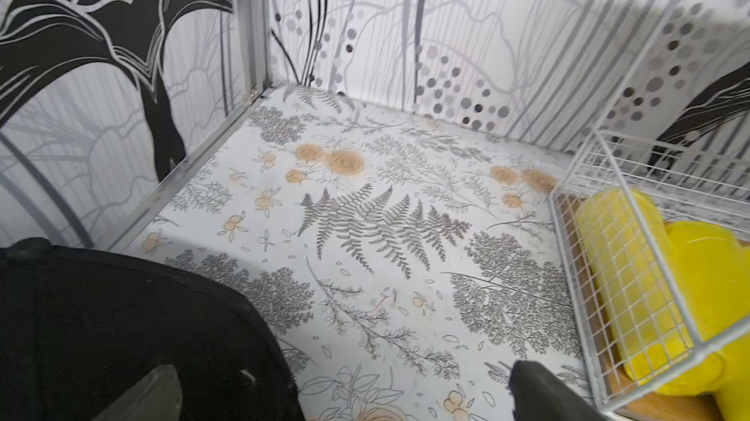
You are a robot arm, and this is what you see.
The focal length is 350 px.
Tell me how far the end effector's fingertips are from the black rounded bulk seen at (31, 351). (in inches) 4.4 in
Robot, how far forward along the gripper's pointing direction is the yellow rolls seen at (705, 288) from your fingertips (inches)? 4.7 in
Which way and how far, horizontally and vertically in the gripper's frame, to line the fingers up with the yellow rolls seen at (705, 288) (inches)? 9.9 in right, 3.2 in down
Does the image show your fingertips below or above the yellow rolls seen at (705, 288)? below
